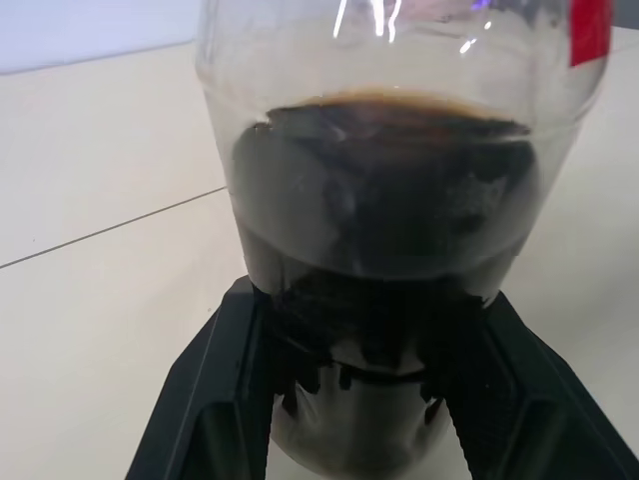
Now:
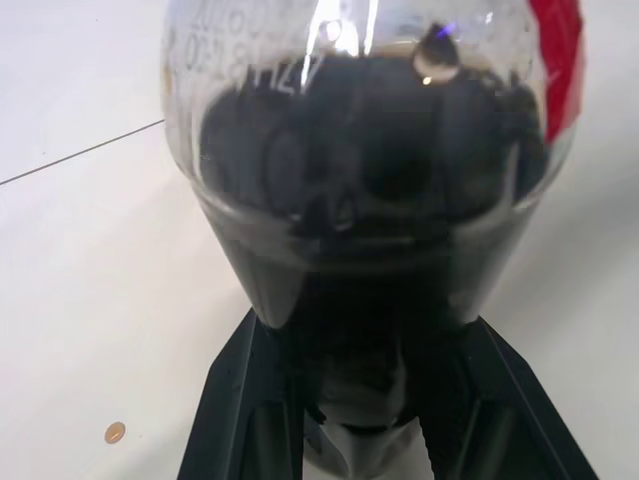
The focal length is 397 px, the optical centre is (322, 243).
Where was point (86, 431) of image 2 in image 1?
out of view
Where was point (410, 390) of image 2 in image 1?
on the gripper
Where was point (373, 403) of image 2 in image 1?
on the gripper
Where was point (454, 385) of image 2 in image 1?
on the gripper
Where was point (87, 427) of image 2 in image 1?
out of view
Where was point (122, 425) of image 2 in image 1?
out of view
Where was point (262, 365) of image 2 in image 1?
on the gripper
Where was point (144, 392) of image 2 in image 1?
out of view
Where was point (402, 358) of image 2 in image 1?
on the gripper
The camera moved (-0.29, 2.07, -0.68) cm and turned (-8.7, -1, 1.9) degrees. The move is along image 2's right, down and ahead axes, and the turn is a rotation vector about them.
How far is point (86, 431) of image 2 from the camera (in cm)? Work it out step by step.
Same point in image 1: out of view, so can't triangulate
Depth: about 13.2 cm
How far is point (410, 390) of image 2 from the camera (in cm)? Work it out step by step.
Same point in image 1: it moves with the camera, so can't triangulate
Depth: about 7.1 cm
